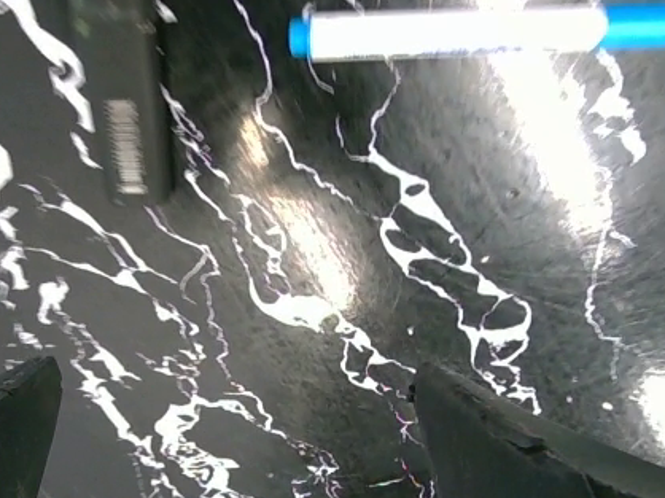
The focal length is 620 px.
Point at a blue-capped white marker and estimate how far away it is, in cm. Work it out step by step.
Location: (379, 35)
Opposite edges: (503, 10), (505, 50)
Span in the image = sqrt((505 - 503)^2 + (50 - 10)^2) = 40 px
True span ≈ 1.2 cm
Depth = focal length * true span / span in the image = 620 * 1.2 / 40 = 18.6 cm
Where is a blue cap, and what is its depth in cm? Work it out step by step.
Location: (659, 24)
Opposite edges: (657, 4), (659, 48)
Span in the image = sqrt((659 - 657)^2 + (48 - 4)^2) = 44 px
True span ≈ 1.3 cm
Depth = focal length * true span / span in the image = 620 * 1.3 / 44 = 18.3 cm
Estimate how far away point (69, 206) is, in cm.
24.1
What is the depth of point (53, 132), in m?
0.23
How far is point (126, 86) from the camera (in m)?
0.20
